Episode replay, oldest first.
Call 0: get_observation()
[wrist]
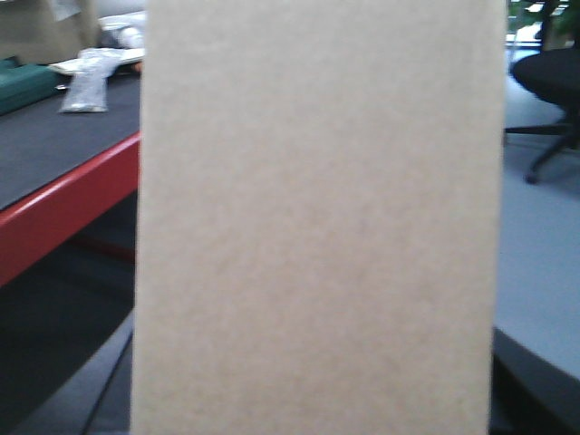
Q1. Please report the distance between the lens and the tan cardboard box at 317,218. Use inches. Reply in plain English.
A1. It's about 2.7 in away.

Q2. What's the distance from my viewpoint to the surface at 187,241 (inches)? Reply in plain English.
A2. Approximately 2.7 in.

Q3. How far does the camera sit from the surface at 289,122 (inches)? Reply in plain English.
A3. Close to 2.7 in.

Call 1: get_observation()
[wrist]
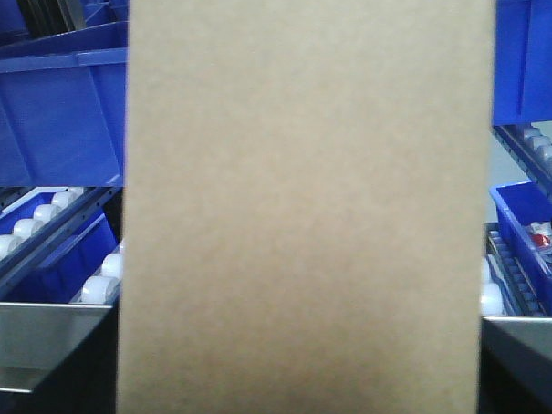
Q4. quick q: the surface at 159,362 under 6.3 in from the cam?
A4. yes

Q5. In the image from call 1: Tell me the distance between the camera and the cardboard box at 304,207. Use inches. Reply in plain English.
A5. The depth is 2.8 in.

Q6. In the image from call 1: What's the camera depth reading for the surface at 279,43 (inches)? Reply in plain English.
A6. Around 2.7 in.

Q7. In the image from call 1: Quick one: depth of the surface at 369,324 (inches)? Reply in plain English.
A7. The camera is 2.9 in from the surface at 369,324.

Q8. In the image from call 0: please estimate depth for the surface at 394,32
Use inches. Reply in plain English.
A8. That's 2.6 in.

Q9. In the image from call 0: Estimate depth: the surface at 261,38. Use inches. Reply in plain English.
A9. Somewhere near 2.6 in.

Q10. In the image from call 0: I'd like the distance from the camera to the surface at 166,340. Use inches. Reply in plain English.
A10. Its depth is about 2.7 in.

